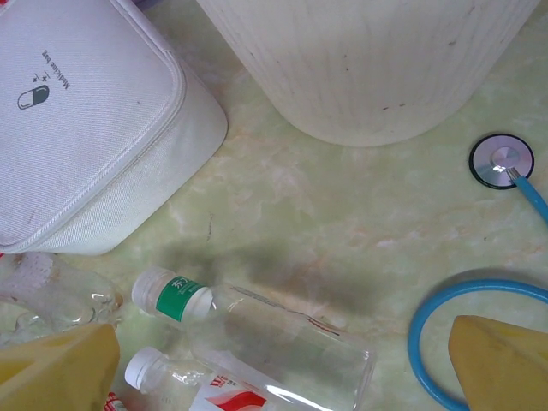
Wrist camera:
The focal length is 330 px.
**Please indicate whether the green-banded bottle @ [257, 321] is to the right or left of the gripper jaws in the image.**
left

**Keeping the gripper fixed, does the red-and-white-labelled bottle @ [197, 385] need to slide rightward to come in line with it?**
yes

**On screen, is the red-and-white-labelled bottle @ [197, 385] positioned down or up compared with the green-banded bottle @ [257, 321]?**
down

